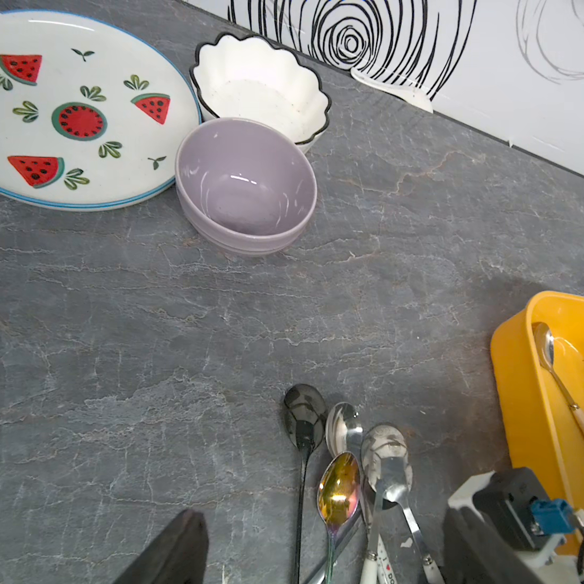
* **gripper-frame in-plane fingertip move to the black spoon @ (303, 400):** Left: 1.7 cm and down: 10.5 cm.
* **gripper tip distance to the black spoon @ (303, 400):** 20.8 cm.
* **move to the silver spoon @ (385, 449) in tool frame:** Right: 5.3 cm, down: 14.2 cm and forward: 16.5 cm.
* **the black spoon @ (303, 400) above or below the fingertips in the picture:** Above.
